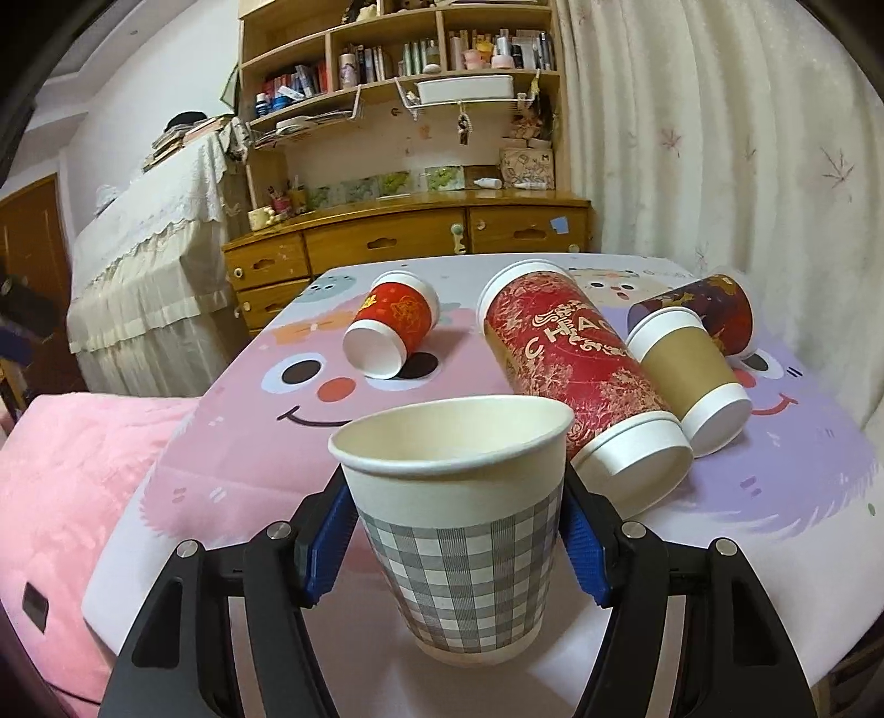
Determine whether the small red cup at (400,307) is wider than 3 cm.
yes
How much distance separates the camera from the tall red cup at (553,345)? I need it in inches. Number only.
8.1
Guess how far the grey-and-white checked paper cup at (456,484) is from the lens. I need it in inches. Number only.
2.6
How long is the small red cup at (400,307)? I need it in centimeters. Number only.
11.4
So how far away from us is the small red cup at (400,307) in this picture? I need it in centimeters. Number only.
32.0
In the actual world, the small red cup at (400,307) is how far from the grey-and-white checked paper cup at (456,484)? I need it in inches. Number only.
10.8
